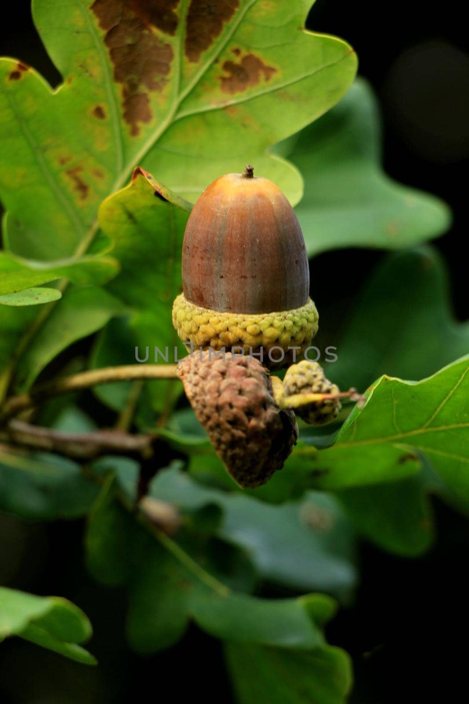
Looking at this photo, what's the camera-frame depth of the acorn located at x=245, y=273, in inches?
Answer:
6.2 in
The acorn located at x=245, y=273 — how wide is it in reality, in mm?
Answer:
17 mm
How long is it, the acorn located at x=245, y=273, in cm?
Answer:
2.7 cm
